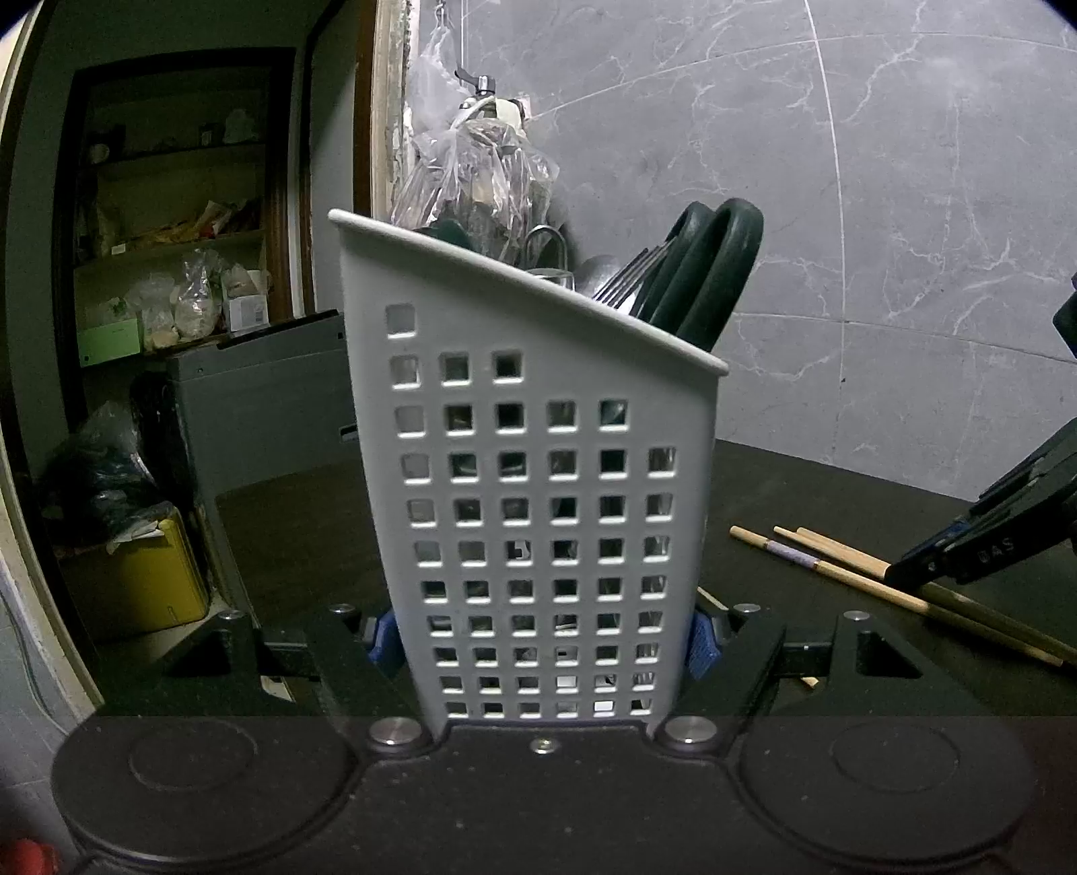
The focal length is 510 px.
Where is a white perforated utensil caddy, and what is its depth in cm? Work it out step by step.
Location: (536, 433)
Endpoints: (365, 472), (710, 462)
Size in pixels = sqrt((710 - 365)**2 + (472 - 462)**2) = 345 px
True size ~ 6.1 cm
Distance from the camera = focal length * true size / size in pixels = 510 * 6.1 / 345 = 9.0 cm
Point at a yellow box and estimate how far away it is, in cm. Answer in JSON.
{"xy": [147, 587], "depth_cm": 116.2}
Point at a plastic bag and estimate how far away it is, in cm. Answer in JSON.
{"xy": [200, 296], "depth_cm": 145.5}
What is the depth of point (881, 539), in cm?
29.8
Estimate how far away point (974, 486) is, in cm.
33.4
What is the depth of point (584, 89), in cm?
53.6
